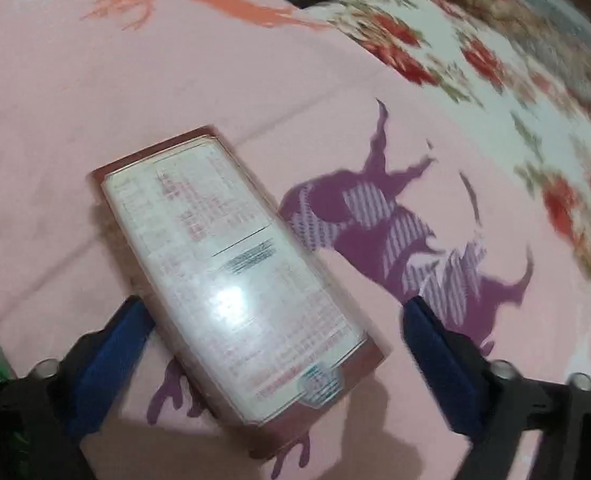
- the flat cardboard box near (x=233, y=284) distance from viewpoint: 0.107 m
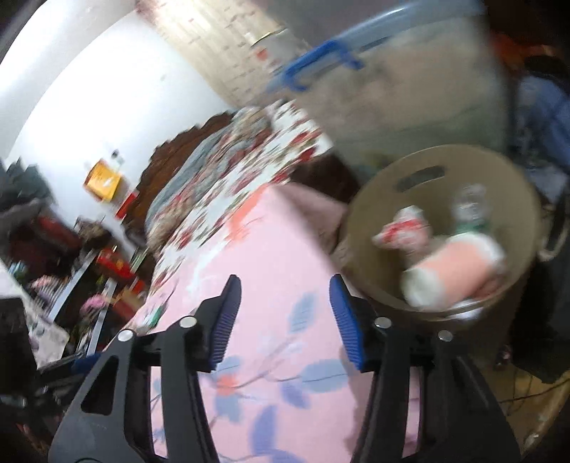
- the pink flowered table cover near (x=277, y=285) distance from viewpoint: 0.237 m
